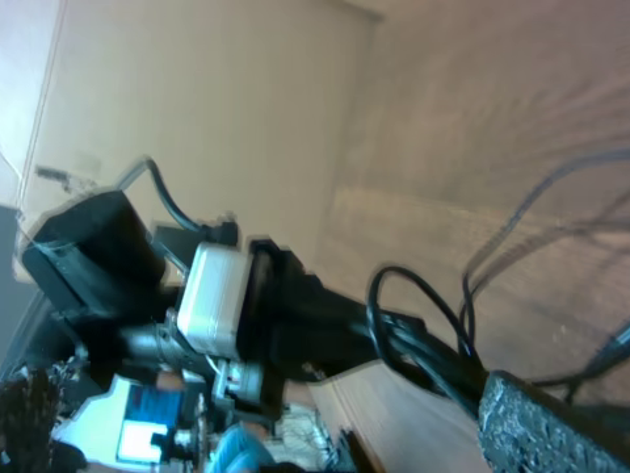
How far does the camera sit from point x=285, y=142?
996 mm
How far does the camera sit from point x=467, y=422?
424 mm
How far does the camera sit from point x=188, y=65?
920 mm
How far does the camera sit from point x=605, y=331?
317 mm
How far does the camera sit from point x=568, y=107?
392 mm
